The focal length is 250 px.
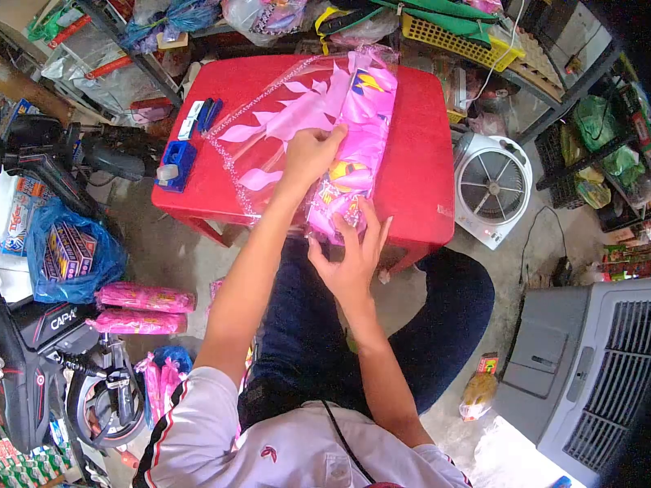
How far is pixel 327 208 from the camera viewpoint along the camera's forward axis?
0.377 m

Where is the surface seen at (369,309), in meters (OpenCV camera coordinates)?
(0.073, 0.107, 0.398)

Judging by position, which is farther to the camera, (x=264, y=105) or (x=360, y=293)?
(x=264, y=105)

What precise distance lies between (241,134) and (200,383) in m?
0.446

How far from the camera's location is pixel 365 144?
1.250 feet

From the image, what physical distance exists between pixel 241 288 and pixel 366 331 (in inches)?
8.04

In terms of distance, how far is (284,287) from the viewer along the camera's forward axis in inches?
23.91

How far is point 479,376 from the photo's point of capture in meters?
0.811

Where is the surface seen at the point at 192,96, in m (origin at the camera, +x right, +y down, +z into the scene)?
(-0.304, -0.359, 0.461)

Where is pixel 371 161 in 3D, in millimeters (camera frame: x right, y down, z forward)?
(76, -132, 387)

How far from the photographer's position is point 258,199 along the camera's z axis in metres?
0.441

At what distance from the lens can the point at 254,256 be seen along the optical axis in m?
0.326

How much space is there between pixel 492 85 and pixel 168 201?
1115mm

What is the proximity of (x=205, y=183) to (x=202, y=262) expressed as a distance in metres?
0.544

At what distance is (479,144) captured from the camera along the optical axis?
691 millimetres

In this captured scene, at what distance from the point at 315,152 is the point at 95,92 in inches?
55.80

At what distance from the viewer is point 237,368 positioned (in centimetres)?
31.0

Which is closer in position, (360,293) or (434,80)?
(360,293)

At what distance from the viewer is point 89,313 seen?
0.505 meters

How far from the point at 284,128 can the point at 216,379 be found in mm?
423
